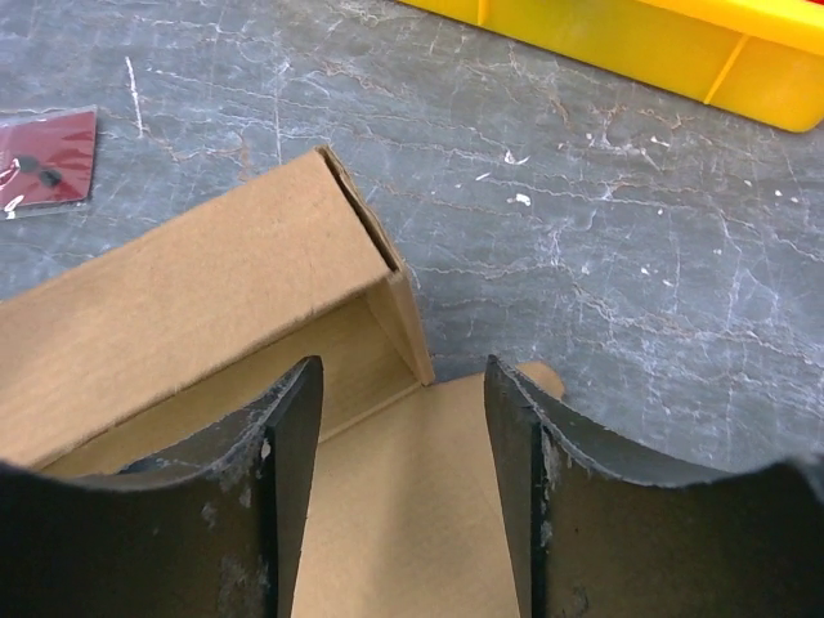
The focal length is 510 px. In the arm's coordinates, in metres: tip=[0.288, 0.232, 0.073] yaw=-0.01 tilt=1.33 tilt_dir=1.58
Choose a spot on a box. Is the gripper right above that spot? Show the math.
Box: pixel (156, 337)
Spot straight below the gripper: (415, 419)
Error right in the image ≈ -0.061 m
Error up in the image ≈ 0.001 m
Image right, in the arm's axes = (cos(yaw), sin(yaw)) = (cos(-0.01), sin(-0.01)) = (1.000, -0.010)
Image up, in the arm's axes = (-sin(yaw), cos(yaw)) = (0.010, 1.000)
Move = error right × image right + error up × image up = -0.061 × (1.000, -0.010) + 0.001 × (0.010, 1.000) = (-0.061, 0.002) m
Target = tip + move = (0.288, 0.232) + (-0.061, 0.002) = (0.227, 0.234) m
Distance to move = √((-0.061)² + 0.002²) = 0.061 m
Lined up (within 0.02 m)? 0.061 ≥ 0.02, so no
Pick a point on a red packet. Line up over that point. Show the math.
Red packet: pixel (46, 151)
Spot straight below the gripper: (415, 419)
Error right in the image ≈ -0.198 m
Error up in the image ≈ 0.148 m
Image right, in the arm's axes = (cos(yaw), sin(yaw)) = (cos(-0.01), sin(-0.01)) = (1.000, -0.010)
Image up, in the arm's axes = (-sin(yaw), cos(yaw)) = (0.010, 1.000)
Move = error right × image right + error up × image up = -0.198 × (1.000, -0.010) + 0.148 × (0.010, 1.000) = (-0.197, 0.150) m
Target = tip + move = (0.288, 0.232) + (-0.197, 0.150) = (0.091, 0.382) m
Distance to move = √((-0.197)² + 0.150²) = 0.248 m
Lined up already (within 0.02 m)? 0.248 ≥ 0.02, so no
